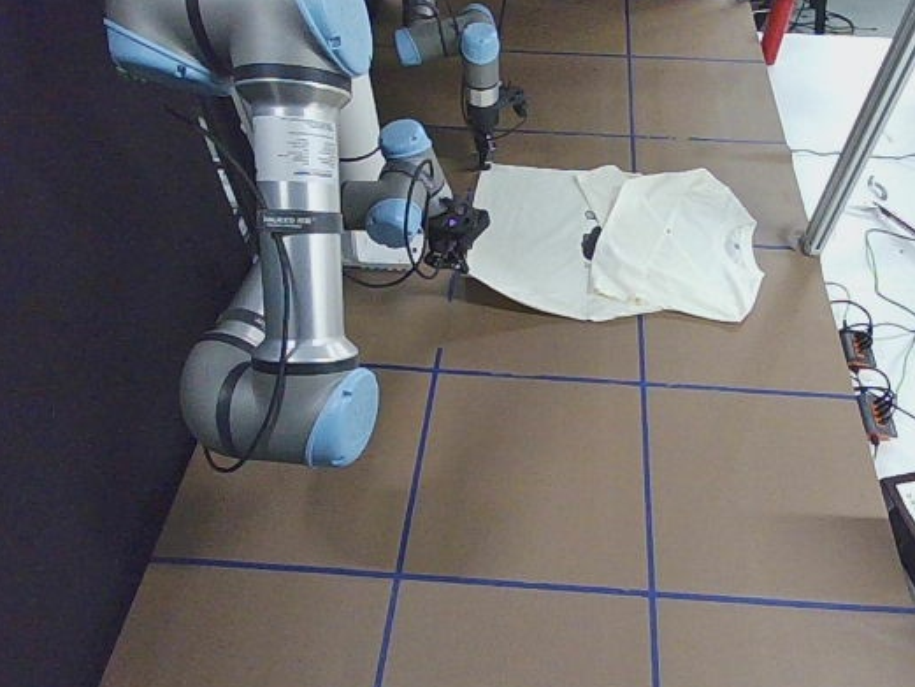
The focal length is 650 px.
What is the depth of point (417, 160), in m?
0.99
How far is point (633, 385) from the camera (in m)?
1.23
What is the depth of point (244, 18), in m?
0.61
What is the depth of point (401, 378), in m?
1.24
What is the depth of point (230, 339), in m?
0.78
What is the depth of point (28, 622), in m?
0.85
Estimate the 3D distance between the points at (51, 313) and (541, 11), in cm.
179.1
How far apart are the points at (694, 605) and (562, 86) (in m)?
1.46
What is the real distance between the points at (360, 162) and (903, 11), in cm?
97.8
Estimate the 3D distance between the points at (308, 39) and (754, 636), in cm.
95.6
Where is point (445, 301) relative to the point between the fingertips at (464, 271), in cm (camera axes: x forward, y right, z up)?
7.6, -4.7, -4.8
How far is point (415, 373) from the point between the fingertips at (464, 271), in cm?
22.4
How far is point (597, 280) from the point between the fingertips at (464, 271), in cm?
28.9
